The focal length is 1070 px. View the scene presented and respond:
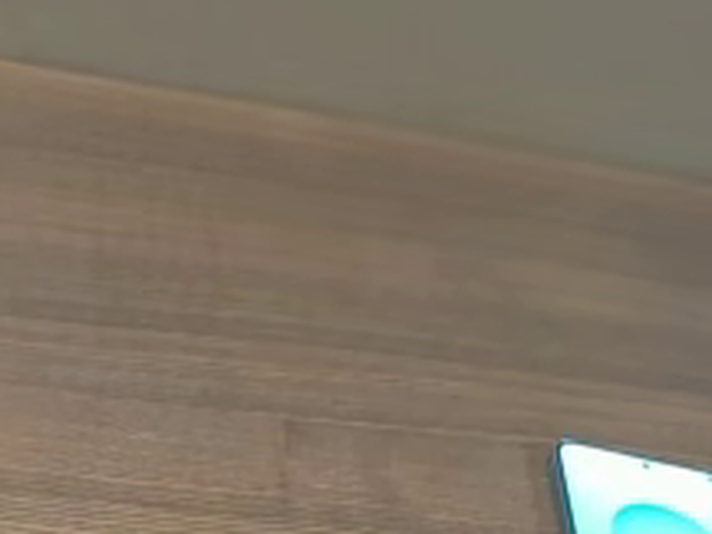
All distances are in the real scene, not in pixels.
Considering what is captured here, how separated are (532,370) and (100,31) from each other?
0.308 meters

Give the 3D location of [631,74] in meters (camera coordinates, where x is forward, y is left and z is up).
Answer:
(0.653, -0.162, 0.116)

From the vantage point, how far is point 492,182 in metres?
0.610

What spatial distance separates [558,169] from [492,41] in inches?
3.43

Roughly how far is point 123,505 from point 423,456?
114 mm

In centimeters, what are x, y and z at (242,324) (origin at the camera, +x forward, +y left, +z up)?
(43.2, 4.7, -2.3)

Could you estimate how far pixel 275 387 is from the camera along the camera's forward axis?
404 millimetres

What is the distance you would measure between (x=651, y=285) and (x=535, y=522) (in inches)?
8.23

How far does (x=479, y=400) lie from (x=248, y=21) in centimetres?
27.8

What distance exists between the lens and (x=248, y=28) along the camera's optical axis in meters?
0.601

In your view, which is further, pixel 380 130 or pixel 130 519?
pixel 380 130

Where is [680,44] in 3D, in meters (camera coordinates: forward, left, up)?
(0.647, -0.189, 0.132)

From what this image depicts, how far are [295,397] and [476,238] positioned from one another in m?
0.178

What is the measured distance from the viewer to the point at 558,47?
636 mm

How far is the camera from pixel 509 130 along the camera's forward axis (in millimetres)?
661

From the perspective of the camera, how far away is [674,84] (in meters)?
0.661

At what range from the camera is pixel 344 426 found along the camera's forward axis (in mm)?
394

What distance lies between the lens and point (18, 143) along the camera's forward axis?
50.7 centimetres

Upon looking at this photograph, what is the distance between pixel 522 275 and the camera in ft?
1.733
